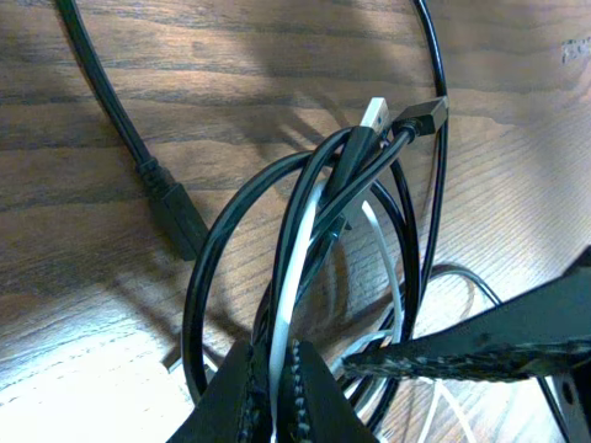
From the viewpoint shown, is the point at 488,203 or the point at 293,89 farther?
the point at 488,203

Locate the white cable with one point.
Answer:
(298, 234)

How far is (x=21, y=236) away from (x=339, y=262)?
114 mm

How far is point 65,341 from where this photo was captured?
10.0cm

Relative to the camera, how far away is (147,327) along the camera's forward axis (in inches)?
4.52

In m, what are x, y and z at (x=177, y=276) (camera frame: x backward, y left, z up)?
(-0.120, 0.036, -0.017)

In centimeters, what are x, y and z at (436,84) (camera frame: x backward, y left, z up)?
(-20.9, -7.2, 7.1)

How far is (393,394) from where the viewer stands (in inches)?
7.35

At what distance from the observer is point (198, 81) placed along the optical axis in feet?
0.396

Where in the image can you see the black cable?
[214,251]

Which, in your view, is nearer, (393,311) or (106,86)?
(106,86)

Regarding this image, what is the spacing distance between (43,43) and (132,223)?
1.93 inches

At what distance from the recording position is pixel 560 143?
34.4 centimetres

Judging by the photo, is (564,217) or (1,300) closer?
(1,300)

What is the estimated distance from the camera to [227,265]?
13.2 centimetres

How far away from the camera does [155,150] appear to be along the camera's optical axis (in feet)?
0.371

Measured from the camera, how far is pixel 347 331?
6.89 inches

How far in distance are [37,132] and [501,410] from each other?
334 mm

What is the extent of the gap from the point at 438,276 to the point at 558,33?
245mm
